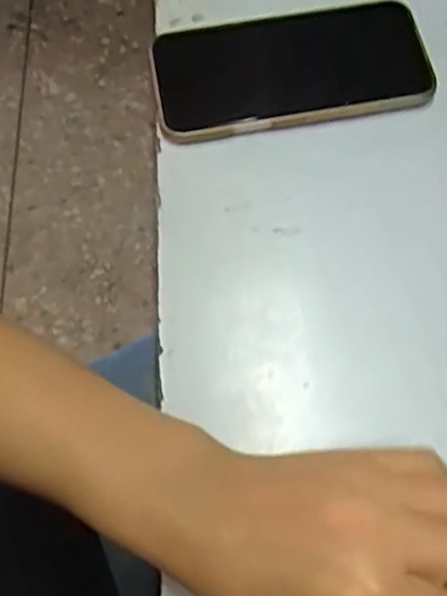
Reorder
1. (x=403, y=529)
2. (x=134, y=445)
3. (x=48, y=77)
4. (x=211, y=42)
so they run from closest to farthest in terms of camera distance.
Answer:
(x=403, y=529) < (x=134, y=445) < (x=211, y=42) < (x=48, y=77)

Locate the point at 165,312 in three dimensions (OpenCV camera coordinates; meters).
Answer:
(-0.030, 0.007, 0.364)

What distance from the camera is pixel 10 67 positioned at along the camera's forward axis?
4.614 ft

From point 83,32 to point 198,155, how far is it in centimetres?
122.5

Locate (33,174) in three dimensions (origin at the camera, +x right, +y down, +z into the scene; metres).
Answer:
(-0.349, -0.228, 1.284)

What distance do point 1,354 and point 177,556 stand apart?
11.7 centimetres

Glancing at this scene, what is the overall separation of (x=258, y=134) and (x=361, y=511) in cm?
22.4

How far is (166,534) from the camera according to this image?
0.27 meters

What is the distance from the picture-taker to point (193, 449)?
0.937ft

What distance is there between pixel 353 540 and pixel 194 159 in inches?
9.09

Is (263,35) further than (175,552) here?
Yes

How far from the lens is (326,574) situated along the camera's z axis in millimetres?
249

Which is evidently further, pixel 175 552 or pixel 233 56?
pixel 233 56

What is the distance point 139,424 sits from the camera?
0.959ft

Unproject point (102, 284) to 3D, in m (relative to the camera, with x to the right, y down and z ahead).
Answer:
(-0.205, -0.024, 1.194)

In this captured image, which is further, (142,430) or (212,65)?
(212,65)

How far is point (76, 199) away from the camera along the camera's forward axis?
1281 mm

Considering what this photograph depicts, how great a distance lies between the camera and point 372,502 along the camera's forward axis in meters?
0.26

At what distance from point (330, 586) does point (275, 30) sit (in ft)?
1.04

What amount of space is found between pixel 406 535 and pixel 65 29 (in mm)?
1438

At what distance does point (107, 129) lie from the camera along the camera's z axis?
133.3 centimetres

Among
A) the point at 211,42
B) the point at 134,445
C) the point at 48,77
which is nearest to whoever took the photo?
the point at 134,445

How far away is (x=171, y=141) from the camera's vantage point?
39.2 cm
